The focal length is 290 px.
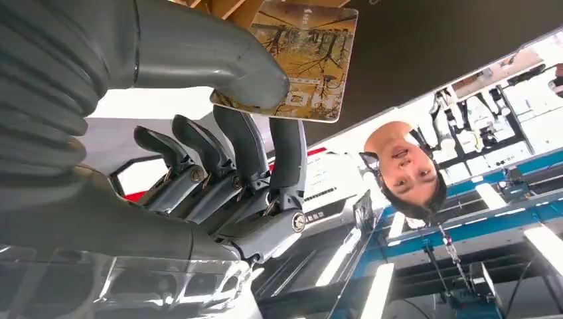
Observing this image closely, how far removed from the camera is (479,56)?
0.801 ft

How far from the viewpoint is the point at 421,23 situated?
0.268m

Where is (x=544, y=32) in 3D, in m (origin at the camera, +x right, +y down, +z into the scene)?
(0.209, -0.102, 0.227)

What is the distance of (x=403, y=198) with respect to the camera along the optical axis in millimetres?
778

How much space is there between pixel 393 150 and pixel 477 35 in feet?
1.876

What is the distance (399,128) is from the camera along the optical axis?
84.9 centimetres

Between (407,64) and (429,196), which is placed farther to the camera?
(429,196)

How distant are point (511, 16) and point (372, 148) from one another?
65.3 cm

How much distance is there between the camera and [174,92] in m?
0.571

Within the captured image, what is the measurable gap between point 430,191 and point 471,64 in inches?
22.65

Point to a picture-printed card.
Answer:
(299,60)

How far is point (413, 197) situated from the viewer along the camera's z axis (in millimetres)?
762

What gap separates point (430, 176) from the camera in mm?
752

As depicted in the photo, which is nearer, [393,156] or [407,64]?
[407,64]

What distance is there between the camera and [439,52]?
10.19 inches

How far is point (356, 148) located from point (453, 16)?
0.675 m

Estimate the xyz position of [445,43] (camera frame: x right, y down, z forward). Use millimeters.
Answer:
(148, -106, 257)
